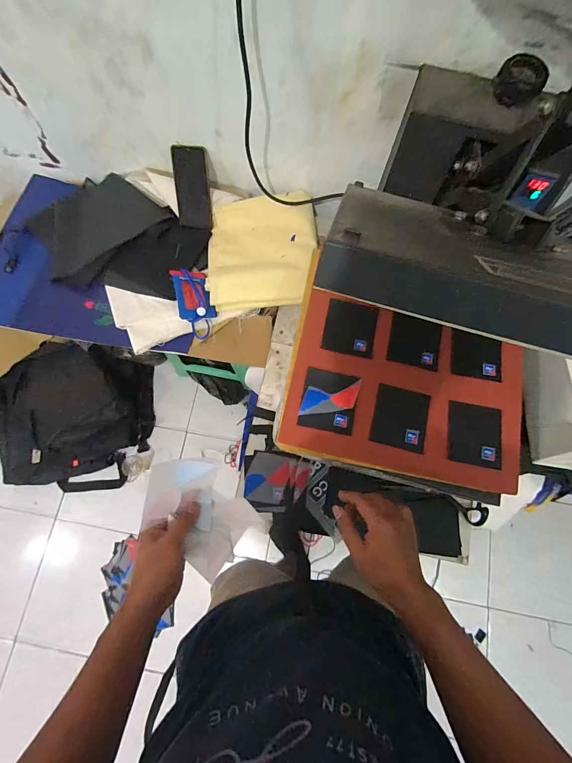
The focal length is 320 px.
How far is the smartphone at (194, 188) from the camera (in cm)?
73.9
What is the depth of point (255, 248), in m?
0.684
